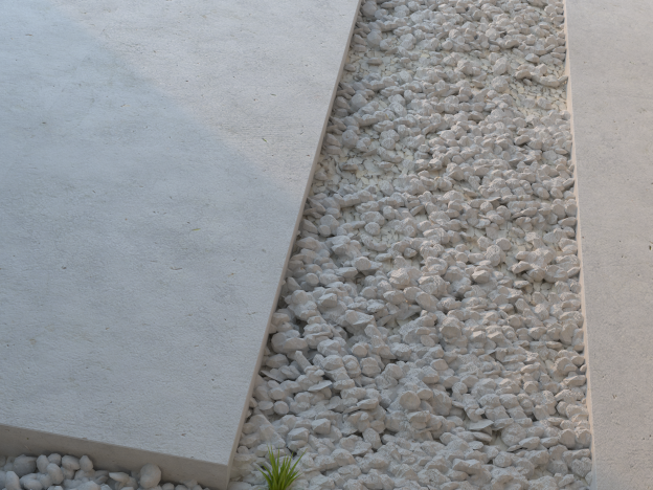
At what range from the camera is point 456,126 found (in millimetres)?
3116

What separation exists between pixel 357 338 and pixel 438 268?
0.34 meters

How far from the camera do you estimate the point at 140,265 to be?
2353 millimetres

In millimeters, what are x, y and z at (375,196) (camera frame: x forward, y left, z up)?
(2820, -149, 147)

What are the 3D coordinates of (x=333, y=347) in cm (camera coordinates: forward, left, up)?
(228, -2, -25)

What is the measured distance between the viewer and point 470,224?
2.80m

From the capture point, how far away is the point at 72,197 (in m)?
2.51

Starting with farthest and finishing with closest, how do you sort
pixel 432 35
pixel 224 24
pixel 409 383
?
pixel 432 35 > pixel 224 24 > pixel 409 383

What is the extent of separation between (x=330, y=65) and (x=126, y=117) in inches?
29.0

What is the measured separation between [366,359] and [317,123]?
3.02 ft

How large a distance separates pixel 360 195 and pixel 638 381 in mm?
976

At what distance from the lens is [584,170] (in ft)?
9.87

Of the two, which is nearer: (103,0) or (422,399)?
(422,399)

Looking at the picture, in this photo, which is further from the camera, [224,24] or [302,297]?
[224,24]

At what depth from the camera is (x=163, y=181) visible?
8.55ft

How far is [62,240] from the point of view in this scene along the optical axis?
2.39 metres

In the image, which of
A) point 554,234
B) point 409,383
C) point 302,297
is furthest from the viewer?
point 554,234

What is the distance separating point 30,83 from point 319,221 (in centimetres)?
96

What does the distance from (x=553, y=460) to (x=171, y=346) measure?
94 cm

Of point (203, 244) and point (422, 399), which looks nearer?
point (422, 399)

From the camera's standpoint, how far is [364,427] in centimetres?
214

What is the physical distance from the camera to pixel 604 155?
3.09 m

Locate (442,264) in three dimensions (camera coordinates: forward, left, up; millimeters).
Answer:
(2575, -324, -54)
